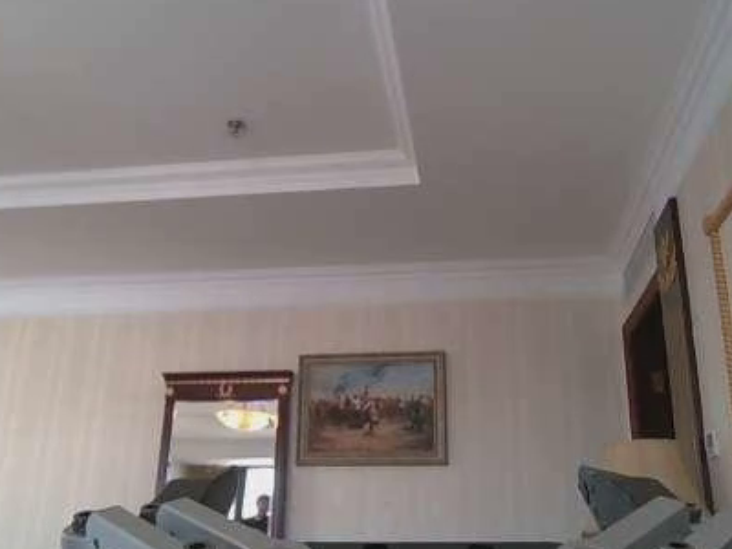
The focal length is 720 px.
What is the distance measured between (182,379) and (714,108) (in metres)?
2.883

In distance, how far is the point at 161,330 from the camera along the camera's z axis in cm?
411.8

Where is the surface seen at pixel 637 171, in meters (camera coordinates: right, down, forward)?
(1.140, -0.432, 3.008)

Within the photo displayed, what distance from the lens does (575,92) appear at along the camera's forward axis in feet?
8.315

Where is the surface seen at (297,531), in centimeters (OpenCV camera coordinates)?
(-34.7, 130.6, 356.2)

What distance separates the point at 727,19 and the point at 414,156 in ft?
4.104

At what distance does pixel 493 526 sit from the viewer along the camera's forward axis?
3447mm

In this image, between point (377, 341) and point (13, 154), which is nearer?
point (13, 154)

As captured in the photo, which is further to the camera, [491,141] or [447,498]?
[447,498]

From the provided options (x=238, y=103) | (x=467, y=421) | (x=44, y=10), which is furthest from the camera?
(x=467, y=421)

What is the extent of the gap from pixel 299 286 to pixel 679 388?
2.159m

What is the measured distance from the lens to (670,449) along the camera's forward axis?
222.1 centimetres

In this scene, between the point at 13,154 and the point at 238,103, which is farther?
the point at 13,154

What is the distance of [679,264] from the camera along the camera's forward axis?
2613 mm

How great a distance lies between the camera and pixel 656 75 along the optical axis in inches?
96.04

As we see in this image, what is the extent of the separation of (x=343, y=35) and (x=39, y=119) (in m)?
1.347

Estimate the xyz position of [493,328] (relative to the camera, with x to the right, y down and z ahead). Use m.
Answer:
(0.680, 0.292, 3.810)

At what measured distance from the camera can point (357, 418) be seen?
374.6 cm

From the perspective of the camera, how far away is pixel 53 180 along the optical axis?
3.374m

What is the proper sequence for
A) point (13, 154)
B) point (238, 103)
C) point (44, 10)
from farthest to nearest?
point (13, 154), point (238, 103), point (44, 10)

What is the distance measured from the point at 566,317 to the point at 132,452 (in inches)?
96.72

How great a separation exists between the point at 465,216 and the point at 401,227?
32.5cm

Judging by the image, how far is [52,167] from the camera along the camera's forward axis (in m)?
3.300
